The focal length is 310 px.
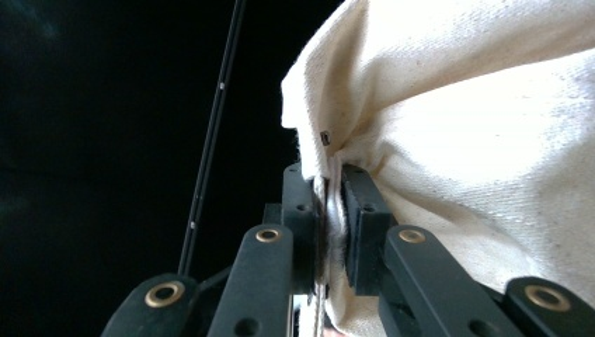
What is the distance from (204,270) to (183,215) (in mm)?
235

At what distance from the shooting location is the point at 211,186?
3.944 ft

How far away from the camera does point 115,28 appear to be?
109.6 cm

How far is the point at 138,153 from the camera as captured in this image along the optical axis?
1.138 meters

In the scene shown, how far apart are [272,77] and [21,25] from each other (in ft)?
2.860

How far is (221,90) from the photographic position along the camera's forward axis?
1191 mm

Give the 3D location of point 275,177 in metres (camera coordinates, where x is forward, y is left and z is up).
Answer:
(1.285, 0.089, -0.040)

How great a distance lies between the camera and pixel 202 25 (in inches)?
46.19

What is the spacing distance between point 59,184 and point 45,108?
10.62 inches

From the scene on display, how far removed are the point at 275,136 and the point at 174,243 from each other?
582mm

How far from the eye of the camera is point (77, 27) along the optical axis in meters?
1.068

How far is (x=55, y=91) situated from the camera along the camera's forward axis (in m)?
1.063

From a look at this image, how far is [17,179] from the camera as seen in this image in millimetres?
1054

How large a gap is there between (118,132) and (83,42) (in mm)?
333

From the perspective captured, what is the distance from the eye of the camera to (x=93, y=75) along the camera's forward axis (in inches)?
42.82

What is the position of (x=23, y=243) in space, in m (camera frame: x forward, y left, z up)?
(1.067, 0.964, -0.266)

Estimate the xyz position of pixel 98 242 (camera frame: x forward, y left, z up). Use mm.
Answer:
(1126, 736, -275)

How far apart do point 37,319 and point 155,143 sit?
751 mm
